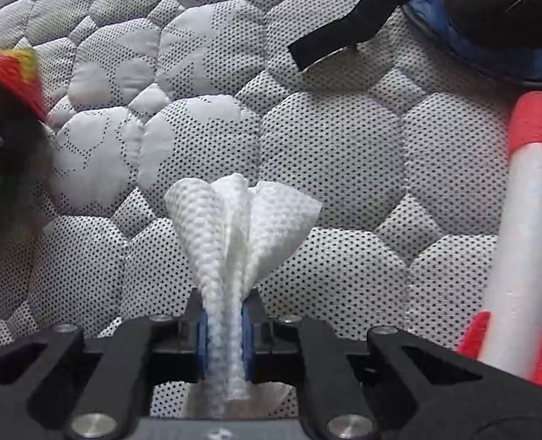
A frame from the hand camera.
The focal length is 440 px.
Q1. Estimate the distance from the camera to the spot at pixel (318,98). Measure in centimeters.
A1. About 21.4 centimetres

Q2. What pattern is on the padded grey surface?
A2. quilted shapes with small dark dots

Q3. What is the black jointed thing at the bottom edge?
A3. a gripper

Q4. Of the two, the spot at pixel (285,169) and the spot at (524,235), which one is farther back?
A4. The spot at pixel (285,169)

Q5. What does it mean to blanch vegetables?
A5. boil briefly, then cool in ice water

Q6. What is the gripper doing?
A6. gripping a white cloth or wipe

